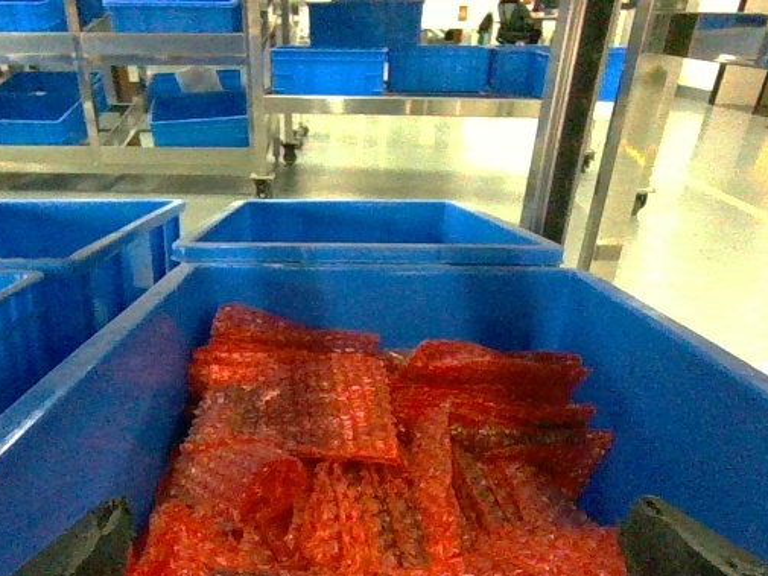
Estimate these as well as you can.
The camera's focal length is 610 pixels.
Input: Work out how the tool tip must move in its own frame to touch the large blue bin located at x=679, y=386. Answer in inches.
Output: right 7.7; down 4.4; forward 9.0
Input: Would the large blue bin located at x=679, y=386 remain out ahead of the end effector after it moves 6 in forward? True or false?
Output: True.
